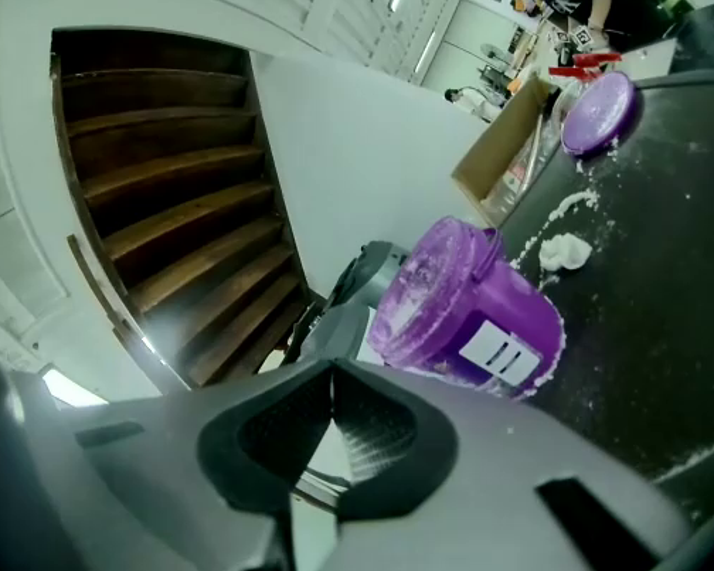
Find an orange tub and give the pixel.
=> I'd need a view that shows the orange tub, and this one doesn't.
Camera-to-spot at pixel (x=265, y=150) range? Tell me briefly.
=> Maybe 1.271 metres.
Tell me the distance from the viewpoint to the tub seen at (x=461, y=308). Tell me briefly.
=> That's 0.152 metres.
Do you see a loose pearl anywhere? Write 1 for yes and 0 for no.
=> 0
